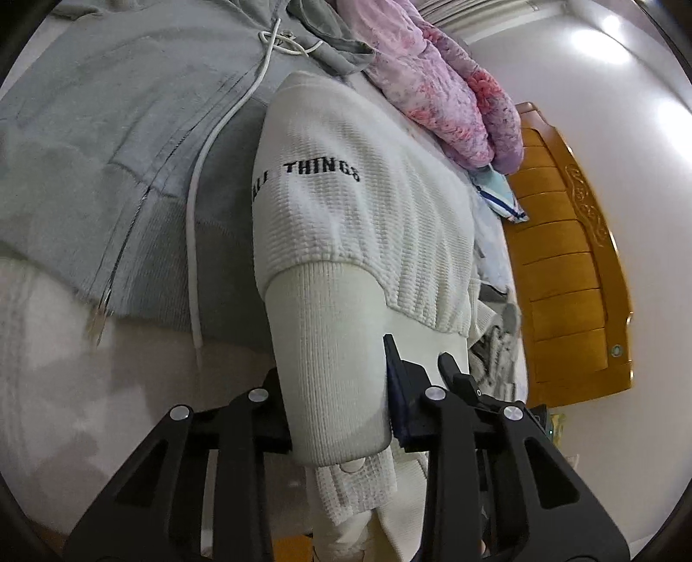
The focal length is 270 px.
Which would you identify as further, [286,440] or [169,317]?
[169,317]

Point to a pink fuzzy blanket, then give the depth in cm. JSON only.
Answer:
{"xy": [446, 87], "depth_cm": 46.9}

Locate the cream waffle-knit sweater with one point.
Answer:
[368, 225]

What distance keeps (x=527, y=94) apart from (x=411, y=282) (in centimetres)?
218.3

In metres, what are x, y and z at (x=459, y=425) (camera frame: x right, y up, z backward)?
(0.033, -0.041, -0.064)

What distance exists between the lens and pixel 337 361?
0.083 meters

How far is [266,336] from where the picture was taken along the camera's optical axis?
0.155 meters

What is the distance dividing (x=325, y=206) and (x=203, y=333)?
0.092 meters

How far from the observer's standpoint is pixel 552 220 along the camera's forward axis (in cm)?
90.8

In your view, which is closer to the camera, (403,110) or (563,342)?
(403,110)

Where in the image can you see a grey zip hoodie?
[108, 143]

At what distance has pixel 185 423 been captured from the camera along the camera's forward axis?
0.202 feet

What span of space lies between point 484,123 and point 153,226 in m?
0.863

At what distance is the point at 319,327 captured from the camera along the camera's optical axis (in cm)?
8.6

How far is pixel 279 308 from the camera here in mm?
90

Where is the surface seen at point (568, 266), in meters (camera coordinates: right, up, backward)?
(0.905, 0.061, -0.809)

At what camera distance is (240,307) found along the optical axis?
146 millimetres

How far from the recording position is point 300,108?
12.5 cm

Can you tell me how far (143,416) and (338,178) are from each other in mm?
150

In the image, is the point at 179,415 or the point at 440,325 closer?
the point at 179,415
